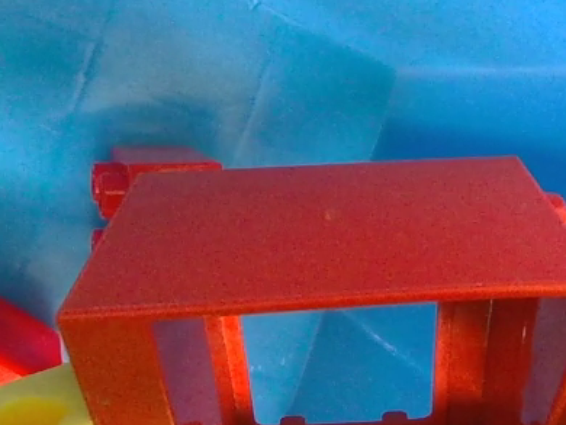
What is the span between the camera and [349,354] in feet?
0.53

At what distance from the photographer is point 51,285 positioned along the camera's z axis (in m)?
0.15

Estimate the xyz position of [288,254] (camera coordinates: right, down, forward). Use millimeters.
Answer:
(1, 5, 64)

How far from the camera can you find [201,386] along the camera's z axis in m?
0.08

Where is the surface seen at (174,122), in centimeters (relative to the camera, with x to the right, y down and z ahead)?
(-2.8, -2.3, 14.9)

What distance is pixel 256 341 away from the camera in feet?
0.56

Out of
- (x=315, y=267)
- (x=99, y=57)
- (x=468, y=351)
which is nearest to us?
(x=315, y=267)

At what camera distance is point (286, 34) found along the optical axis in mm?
154

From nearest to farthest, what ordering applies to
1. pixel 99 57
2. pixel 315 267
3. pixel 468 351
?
pixel 315 267
pixel 468 351
pixel 99 57

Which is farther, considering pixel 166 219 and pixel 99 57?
pixel 99 57

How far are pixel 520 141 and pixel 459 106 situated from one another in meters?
0.02

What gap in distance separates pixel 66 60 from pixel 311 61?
0.06 metres

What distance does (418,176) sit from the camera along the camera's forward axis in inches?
2.98

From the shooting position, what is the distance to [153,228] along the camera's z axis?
0.07 m

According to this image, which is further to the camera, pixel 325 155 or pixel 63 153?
pixel 325 155

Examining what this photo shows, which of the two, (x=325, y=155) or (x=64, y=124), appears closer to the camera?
(x=64, y=124)

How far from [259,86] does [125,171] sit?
4.8 centimetres

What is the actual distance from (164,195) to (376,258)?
0.101ft

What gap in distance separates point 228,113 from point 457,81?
0.06m

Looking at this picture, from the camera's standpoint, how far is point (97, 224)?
0.15 metres

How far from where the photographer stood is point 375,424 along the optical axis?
96 mm

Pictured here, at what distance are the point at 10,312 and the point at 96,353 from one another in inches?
3.52

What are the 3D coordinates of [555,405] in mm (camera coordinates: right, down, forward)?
(32, 23, 67)
